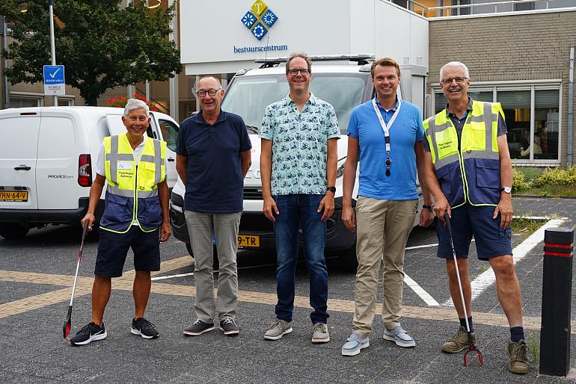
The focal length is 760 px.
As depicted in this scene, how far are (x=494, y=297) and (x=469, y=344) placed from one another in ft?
6.95

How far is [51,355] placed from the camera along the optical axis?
532cm

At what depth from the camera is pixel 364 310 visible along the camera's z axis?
530 cm

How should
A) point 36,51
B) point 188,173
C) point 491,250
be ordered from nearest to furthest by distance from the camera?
point 491,250 < point 188,173 < point 36,51

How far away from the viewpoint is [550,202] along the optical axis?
15.3 m

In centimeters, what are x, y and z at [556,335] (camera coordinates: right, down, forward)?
(165, 88, 467)

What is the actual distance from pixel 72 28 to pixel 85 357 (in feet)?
74.1

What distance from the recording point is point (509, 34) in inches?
784

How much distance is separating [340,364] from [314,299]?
743 millimetres

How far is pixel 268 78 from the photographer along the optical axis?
8.90m

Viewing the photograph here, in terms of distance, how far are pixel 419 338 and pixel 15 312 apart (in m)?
3.49

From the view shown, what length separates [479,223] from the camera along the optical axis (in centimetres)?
501

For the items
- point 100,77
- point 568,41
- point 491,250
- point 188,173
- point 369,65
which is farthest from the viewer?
point 100,77

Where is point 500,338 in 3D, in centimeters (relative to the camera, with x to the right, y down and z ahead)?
(154, 106, 553)

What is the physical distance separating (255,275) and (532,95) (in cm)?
1375

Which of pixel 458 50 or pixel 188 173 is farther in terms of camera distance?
pixel 458 50

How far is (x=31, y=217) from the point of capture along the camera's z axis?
1024cm

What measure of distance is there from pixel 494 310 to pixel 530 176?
12.4 metres

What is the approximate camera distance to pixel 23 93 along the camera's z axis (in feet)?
90.0

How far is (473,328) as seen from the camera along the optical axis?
213 inches

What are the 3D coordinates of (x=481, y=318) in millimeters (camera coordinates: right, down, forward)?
(1554, 1019, 6129)

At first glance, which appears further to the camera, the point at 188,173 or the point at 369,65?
the point at 369,65

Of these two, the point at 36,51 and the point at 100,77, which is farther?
the point at 100,77
